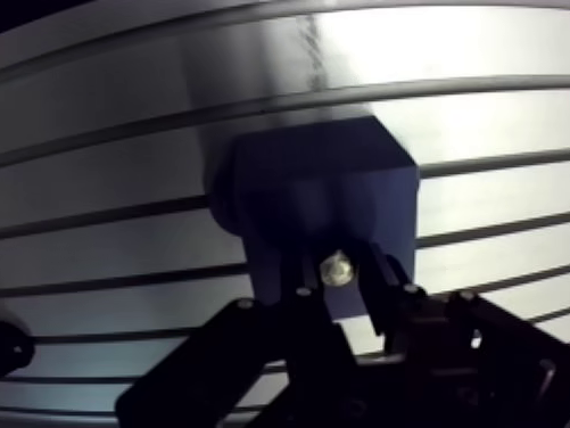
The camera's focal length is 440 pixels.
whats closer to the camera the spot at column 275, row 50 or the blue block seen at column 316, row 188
The blue block seen at column 316, row 188 sits closer.

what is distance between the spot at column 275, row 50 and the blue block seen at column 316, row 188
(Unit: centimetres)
approx 8.2 centimetres

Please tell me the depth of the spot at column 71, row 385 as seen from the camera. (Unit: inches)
Depth: 12.9 inches.

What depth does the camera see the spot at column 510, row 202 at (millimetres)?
About 260 millimetres from the camera.

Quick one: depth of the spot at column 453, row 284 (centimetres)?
29.0 centimetres, roughly.

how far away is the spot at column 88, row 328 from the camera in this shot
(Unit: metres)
Maybe 0.294 metres.

